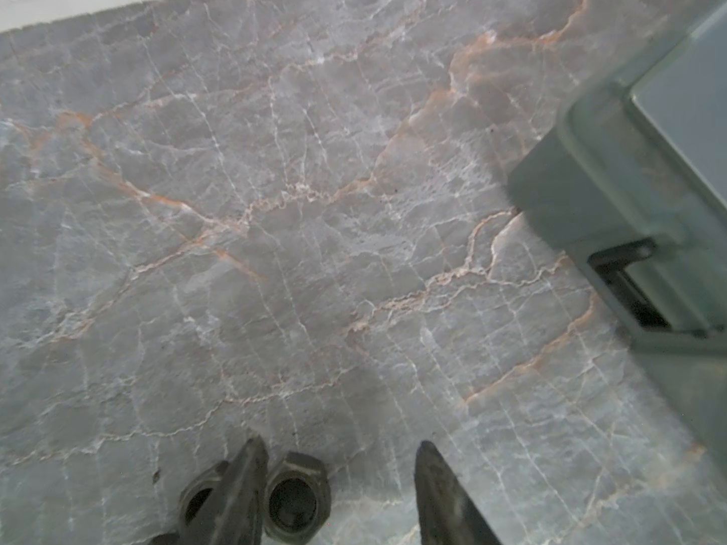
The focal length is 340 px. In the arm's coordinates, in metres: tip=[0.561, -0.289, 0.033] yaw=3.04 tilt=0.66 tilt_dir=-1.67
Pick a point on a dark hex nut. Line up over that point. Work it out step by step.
Dark hex nut: at (297, 499)
Where the gripper would land: (337, 432)
Gap right in the picture ≈ -0.013 m
Gap up in the picture ≈ -0.015 m
Picture right, in the arm's axes = (cos(yaw), sin(yaw)) = (cos(3.04), sin(3.04)) = (-0.995, 0.101)
Picture up, in the arm's axes = (-sin(yaw), cos(yaw)) = (-0.101, -0.995)
Move = gap right × picture right + gap up × picture up = -0.013 × (-0.995, 0.101) + (-0.015) × (-0.101, -0.995) = (0.014, 0.014) m
New position = tip + move = (0.561, -0.289) + (0.014, 0.014) = (0.575, -0.275) m
Length of the move = √(0.014² + 0.014²) = 0.01980 m
Lined up before moving (within 0.02 m)? 0.01980 < 0.02, so yes
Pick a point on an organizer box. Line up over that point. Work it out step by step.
Organizer box: at (630, 185)
Where the gripper would land: (337, 432)
Gap right in the picture ≈ 0.074 m
Gap up in the picture ≈ 0.066 m
Picture right, in the arm's axes = (cos(yaw), sin(yaw)) = (cos(3.04), sin(3.04)) = (-0.995, 0.101)
Picture up, in the arm's axes = (-sin(yaw), cos(yaw)) = (-0.101, -0.995)
Move = gap right × picture right + gap up × picture up = 0.074 × (-0.995, 0.101) + 0.066 × (-0.101, -0.995) = (-0.080, -0.058) m
New position = tip + move = (0.561, -0.289) + (-0.080, -0.058) = (0.481, -0.347) m
Length of the move = √((-0.080)² + (-0.058)²) = 0.099 m
Lined up before moving (within 0.02 m)? 0.099 ≥ 0.02, so no
